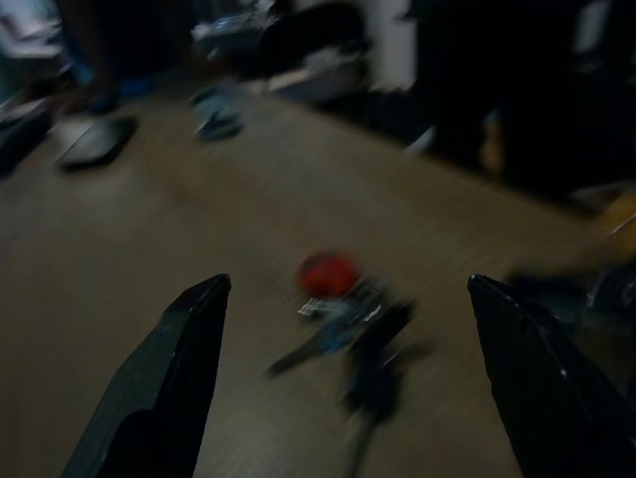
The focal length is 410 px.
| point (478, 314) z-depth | 102 mm |
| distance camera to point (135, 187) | 473 mm |
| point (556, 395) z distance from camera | 70 mm |
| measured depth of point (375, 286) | 295 mm |
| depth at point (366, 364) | 235 mm |
